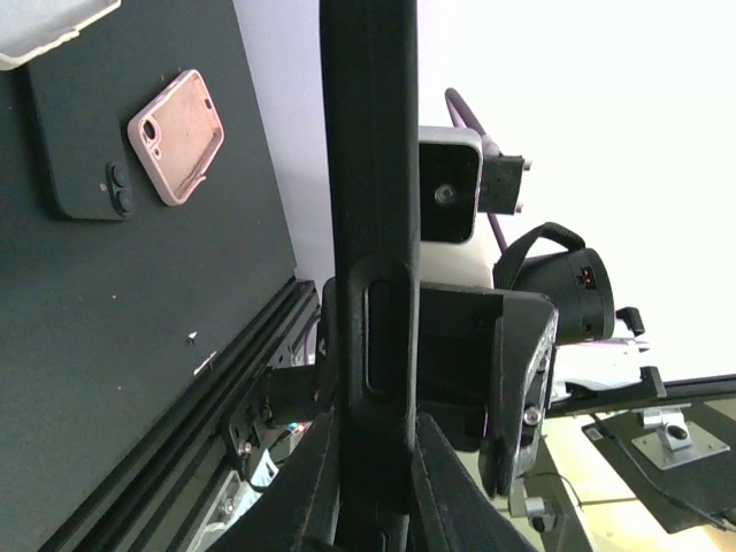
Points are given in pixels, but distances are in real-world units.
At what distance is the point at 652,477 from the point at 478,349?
745mm

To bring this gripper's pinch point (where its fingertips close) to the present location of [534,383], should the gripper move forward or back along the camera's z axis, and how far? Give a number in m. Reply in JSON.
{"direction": "forward", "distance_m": 0.072}

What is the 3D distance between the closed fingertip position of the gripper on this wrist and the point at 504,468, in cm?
4.3

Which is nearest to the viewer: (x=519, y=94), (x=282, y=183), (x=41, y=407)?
(x=41, y=407)

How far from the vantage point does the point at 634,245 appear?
717mm

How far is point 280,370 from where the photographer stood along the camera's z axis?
0.503 metres

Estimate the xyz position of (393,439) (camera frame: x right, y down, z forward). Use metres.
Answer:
(0.004, 0.027, 0.075)

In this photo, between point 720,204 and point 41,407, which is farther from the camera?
point 720,204

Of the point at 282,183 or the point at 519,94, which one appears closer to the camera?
the point at 519,94

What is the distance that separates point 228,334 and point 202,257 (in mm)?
83

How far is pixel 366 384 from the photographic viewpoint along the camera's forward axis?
73mm

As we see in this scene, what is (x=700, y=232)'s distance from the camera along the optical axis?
70.0 centimetres

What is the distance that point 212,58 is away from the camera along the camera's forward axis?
1.680ft

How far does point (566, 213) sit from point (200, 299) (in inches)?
22.31

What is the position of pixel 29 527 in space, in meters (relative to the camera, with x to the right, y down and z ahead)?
(-0.167, 0.122, 0.221)

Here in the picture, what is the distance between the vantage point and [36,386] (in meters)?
0.234

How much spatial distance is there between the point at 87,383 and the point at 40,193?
0.114m

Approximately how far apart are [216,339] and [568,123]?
1.900 feet

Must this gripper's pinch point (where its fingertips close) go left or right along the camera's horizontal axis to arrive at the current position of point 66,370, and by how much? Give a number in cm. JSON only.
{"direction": "left", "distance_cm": 17.3}

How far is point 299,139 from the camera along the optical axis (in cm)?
70.7

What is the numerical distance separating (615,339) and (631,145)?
1.263 feet

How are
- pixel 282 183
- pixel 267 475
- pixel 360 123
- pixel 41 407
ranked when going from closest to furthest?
1. pixel 360 123
2. pixel 41 407
3. pixel 267 475
4. pixel 282 183

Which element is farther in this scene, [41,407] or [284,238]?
[284,238]

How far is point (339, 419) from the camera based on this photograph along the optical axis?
76 millimetres

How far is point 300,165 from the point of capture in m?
0.721

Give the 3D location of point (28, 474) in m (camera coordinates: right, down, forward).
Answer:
(-0.170, 0.097, 0.223)

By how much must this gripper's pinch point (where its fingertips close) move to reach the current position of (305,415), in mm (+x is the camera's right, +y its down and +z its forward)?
(-68, 112, 385)
